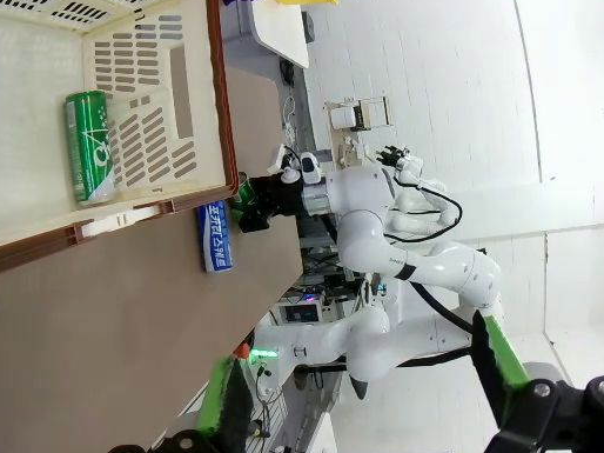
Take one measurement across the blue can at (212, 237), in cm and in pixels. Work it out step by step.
Physical size ~ 5.1 cm
Endpoints: (201, 239), (229, 235)
Size in pixels = sqrt((229 - 201)**2 + (239 - 235)**2) = 28 px
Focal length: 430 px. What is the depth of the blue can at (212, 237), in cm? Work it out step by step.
Depth = focal length * physical size / size in pixels = 430 * 5.1 / 28 = 78.3 cm
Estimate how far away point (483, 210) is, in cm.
434.2
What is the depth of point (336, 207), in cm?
85.6
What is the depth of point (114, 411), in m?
0.473
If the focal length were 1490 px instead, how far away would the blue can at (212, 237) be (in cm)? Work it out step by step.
Depth = focal length * physical size / size in pixels = 1490 * 5.1 / 28 = 271.4 cm
